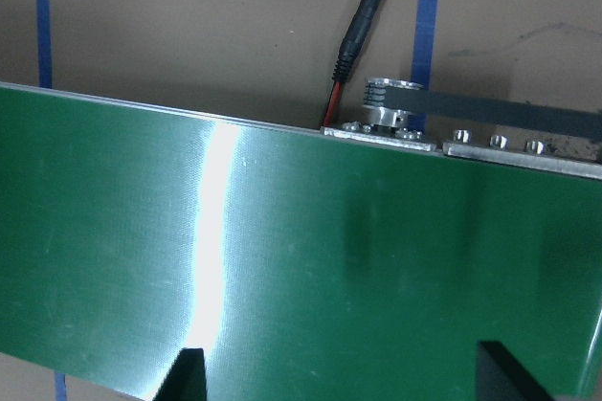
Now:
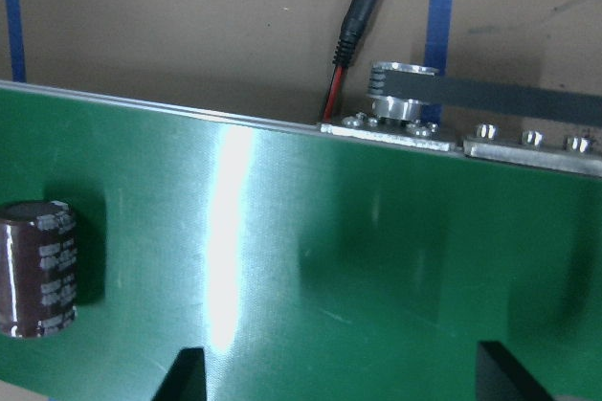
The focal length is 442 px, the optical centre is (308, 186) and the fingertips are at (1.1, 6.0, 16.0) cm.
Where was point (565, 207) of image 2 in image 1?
[525, 197]
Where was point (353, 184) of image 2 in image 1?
[350, 179]
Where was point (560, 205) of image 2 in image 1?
[521, 195]
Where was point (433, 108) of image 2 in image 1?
[418, 117]
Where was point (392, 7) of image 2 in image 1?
[384, 32]
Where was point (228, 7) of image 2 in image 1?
[240, 29]
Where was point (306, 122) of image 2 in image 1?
[310, 127]
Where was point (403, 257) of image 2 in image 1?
[389, 245]
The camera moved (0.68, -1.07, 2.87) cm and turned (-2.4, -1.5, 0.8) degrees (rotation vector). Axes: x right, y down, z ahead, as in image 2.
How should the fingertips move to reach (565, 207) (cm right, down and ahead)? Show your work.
Same point in image 1: (525, 197)
Lens distortion: small
Without the rotation = (525, 197) rotated by (2.4, 1.5, -0.8) degrees = (540, 175)
Shift in y = 175 − 207 = -32 px
Pixels from centre = 175 − 186 = -11 px
Depth = (focal length × move down − pixels from centre × move ahead) ÷ shift = (442 × (-1.07) − (-11) × 2.87) ÷ (-32) = (-472.94 − (-31.57)) ÷ (-32) = -441.37 ÷ (-32) = 13.8 cm
Right of the camera = (x − centre x) × depth ÷ focal length = (565 − 308) × 13.8 ÷ 442 = 8.0 cm
Down from the camera = (y − centre y) × depth ÷ focal length = (207 − 186) × 13.8 ÷ 442 = 0.7 cm
Offset = (right, down, depth) − fingertips = (8.0, 0.7, 13.8) − (1.1, 6.0, 16.0) = (6.9, -5.3, -2.2) cm
Would the fingertips close on that exact spot? no
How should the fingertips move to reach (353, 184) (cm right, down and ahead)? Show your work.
Same point in image 1: (350, 179)
Lens distortion: small
Without the rotation = (350, 179) rotated by (2.4, 1.5, -0.8) degrees = (362, 160)
Shift in y = 160 − 184 = -24 px
Pixels from centre = 160 − 186 = -26 px
Depth = (focal length × move down − pixels from centre × move ahead) ÷ shift = (442 × (-1.07) − (-26) × 2.87) ÷ (-24) = (-472.94 − (-74.62)) ÷ (-24) = -398.32 ÷ (-24) = 16.6 cm
Right of the camera = (x − centre x) × depth ÷ focal length = (353 − 308) × 16.6 ÷ 442 = 1.7 cm
Down from the camera = (y − centre y) × depth ÷ focal length = (184 − 186) × 16.6 ÷ 442 = -0.1 cm
Offset = (right, down, depth) − fingertips = (1.7, -0.1, 16.6) − (1.1, 6.0, 16.0) = (0.6, -6.1, 0.6) cm
Would the fingertips close on that exact spot? no
